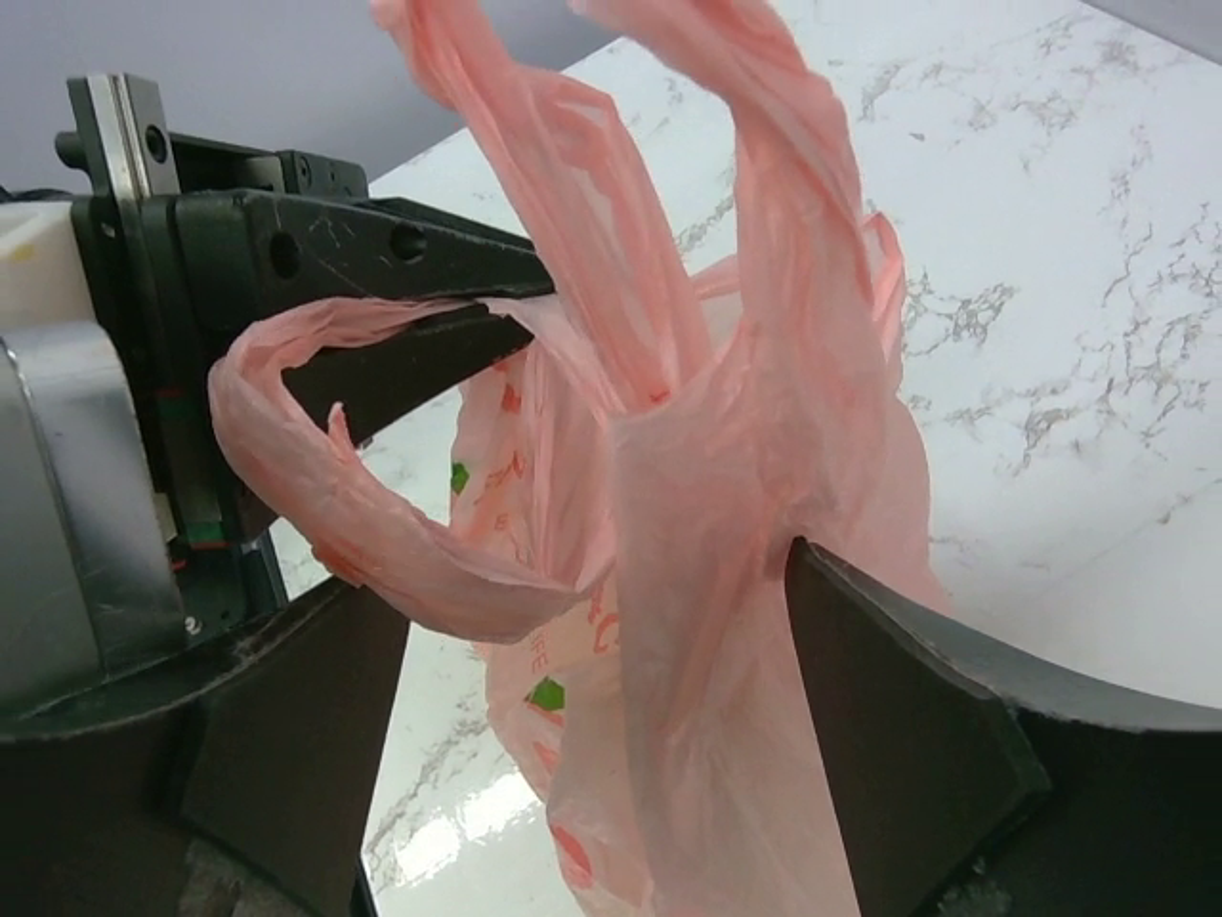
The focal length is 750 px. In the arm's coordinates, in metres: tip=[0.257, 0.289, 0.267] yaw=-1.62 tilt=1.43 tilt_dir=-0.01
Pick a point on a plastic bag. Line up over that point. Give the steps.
Plastic bag: pixel (646, 457)
Spot straight below the gripper: (728, 773)
Gap right in the picture ≈ 0.016 m (measured parallel to the ground, though from here the point appears left of the landing spot)
Gap up in the picture ≈ 0.005 m
Picture right, in the arm's axes = (cos(yaw), sin(yaw)) = (cos(-1.62), sin(-1.62)) = (-0.049, -0.999)
Picture up, in the arm's axes = (-sin(yaw), cos(yaw)) = (0.999, -0.049)
Move = gap right × picture right + gap up × picture up = 0.016 × (-0.049, -0.999) + 0.005 × (0.999, -0.049) = (0.004, -0.016) m
Target = tip + move = (0.257, 0.289) + (0.004, -0.016) = (0.261, 0.273) m
Distance to move = √(0.004² + (-0.016)²) = 0.016 m
Lined up to begin with (within 0.02 m)? 0.016 < 0.02, so yes
